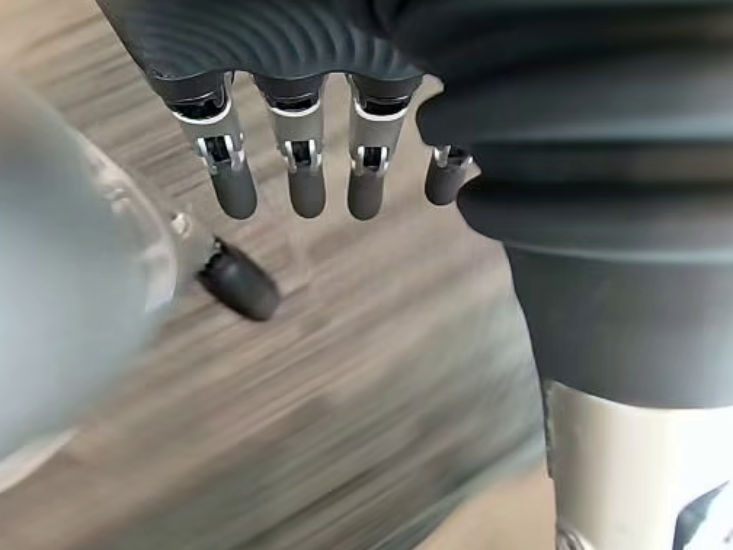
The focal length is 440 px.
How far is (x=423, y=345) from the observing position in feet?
2.463

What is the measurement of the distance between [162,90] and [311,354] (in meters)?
0.599

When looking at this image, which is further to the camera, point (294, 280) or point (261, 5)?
point (294, 280)

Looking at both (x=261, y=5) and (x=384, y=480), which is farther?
(x=384, y=480)

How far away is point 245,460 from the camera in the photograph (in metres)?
0.688

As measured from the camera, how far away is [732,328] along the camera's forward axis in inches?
2.17

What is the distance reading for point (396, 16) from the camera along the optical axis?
63mm

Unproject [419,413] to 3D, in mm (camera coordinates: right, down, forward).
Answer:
(94, 248, 778)

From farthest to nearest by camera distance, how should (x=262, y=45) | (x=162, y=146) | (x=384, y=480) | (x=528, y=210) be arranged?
(x=384, y=480) > (x=162, y=146) > (x=262, y=45) > (x=528, y=210)

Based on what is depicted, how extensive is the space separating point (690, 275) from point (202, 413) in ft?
2.275

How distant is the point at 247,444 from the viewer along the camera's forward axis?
2.244ft

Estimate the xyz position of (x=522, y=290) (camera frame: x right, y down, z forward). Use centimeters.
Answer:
(2.5, 0.3, 7.3)

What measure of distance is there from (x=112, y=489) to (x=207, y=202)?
452 millimetres

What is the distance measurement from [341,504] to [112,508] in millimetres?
367

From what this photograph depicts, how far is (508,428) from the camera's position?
0.850m

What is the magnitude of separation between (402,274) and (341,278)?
10.1 centimetres

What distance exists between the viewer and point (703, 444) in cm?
6.3

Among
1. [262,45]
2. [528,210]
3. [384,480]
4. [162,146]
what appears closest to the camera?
[528,210]

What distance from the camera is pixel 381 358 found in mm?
729

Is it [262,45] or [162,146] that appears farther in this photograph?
[162,146]

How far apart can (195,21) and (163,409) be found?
65.7 cm

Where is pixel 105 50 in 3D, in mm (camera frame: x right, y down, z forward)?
(-329, -282, 555)

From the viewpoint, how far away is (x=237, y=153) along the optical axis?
15.4 cm
